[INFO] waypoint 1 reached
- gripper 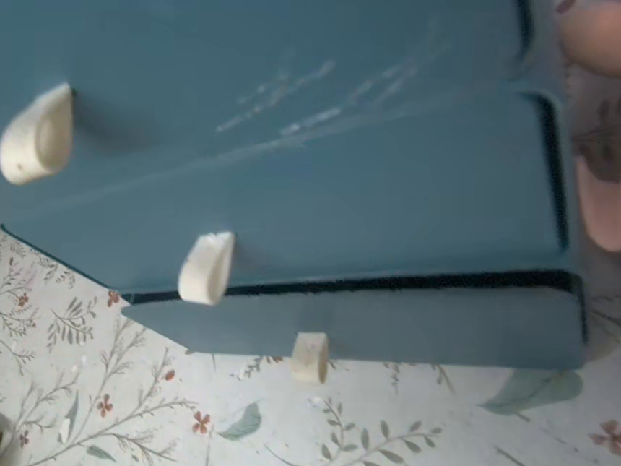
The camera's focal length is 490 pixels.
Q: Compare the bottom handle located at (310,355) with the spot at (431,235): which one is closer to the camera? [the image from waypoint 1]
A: spot at (431,235)
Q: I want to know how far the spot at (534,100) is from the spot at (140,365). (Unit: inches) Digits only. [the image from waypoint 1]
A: 11.0
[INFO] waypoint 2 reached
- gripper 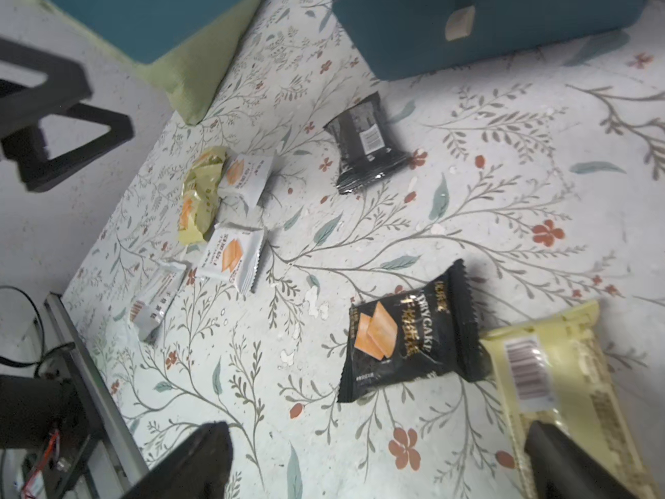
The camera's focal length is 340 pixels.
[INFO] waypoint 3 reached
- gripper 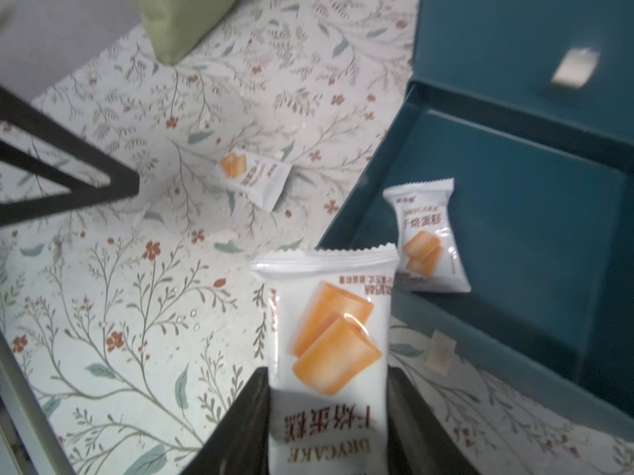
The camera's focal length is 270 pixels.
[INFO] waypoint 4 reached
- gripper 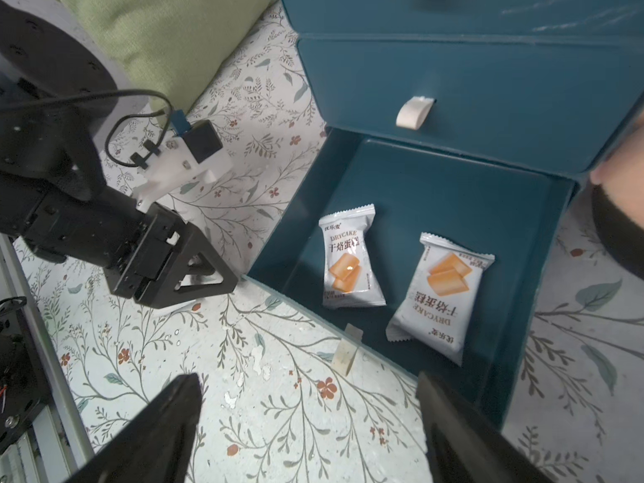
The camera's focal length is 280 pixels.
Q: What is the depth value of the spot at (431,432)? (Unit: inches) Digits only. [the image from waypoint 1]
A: 9.0
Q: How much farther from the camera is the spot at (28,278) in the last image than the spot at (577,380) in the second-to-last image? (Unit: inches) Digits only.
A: 9.9
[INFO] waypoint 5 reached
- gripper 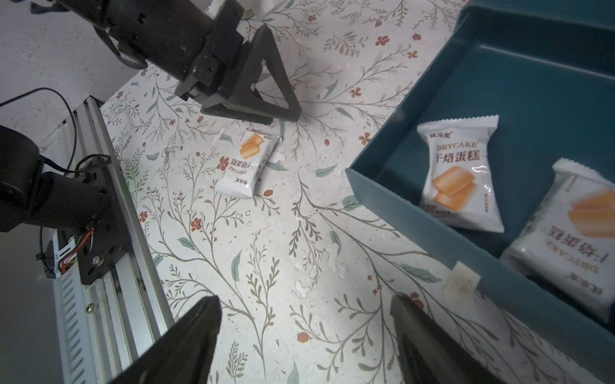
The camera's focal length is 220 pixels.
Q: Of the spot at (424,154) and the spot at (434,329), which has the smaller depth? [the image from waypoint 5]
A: spot at (434,329)
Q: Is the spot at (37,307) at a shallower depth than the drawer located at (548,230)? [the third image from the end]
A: nope
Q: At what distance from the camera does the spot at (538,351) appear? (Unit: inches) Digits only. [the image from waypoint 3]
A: 7.2
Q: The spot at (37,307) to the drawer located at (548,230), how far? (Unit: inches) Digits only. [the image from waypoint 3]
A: 18.2
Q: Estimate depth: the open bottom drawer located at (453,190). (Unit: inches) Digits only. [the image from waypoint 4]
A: 10.7
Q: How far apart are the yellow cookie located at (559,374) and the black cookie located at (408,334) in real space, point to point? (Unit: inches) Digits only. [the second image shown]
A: 2.7
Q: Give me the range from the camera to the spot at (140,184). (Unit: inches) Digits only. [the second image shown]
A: 24.1
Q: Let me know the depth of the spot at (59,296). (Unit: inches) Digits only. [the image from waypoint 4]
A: 15.0
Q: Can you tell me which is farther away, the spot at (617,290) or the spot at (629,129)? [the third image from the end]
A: spot at (617,290)
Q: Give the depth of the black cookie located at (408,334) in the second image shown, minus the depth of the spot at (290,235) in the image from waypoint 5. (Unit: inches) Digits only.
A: -1.8
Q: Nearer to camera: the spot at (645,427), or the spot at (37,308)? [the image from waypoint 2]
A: spot at (645,427)
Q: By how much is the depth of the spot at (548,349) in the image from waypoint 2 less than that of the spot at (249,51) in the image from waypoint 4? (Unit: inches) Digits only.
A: 15.3
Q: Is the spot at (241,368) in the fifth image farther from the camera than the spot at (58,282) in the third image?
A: nope
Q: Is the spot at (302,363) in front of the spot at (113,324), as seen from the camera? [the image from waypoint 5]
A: yep
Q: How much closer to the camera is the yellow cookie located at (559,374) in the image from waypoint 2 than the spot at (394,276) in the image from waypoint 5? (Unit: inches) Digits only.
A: 2.1
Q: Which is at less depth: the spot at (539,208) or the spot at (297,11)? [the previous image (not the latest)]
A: spot at (297,11)
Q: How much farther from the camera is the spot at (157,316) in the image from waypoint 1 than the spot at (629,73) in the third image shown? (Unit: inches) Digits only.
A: 4.4
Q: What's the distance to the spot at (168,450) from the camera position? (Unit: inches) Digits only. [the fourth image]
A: 3.1
